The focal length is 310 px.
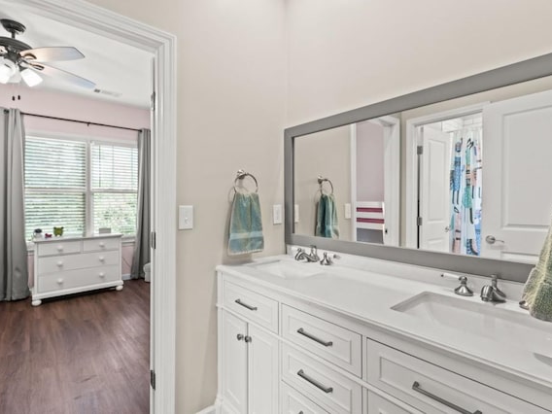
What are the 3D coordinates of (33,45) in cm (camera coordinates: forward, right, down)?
(296, -229, -153)

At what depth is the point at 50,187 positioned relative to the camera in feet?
14.0

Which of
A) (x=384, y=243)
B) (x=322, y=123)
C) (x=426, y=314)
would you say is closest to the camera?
(x=426, y=314)

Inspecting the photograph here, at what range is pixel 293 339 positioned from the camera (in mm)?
1255

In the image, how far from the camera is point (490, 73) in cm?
119

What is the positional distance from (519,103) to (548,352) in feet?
2.76

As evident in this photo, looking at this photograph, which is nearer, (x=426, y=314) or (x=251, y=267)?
(x=426, y=314)

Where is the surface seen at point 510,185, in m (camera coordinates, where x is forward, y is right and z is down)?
(1.15, 0.88, -0.08)

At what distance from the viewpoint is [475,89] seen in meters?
1.23

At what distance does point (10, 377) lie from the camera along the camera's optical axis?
2186 mm

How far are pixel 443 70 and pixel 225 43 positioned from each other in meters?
1.17

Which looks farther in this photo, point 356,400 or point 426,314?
point 426,314

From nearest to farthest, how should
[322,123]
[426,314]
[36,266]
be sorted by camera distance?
[426,314] < [322,123] < [36,266]

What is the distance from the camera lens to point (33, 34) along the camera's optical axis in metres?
2.74

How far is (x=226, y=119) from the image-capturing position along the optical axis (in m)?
1.79

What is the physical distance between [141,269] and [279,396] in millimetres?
4179

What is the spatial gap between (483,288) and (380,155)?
2.54 ft

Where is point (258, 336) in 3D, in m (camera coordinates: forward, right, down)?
(1.43, -0.08, 0.60)

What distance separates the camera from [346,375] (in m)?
1.04

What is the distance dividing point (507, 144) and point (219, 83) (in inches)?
55.8

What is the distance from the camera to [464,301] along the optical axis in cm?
113

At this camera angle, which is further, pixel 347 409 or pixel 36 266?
pixel 36 266

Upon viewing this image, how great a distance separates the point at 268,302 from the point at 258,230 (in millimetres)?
552
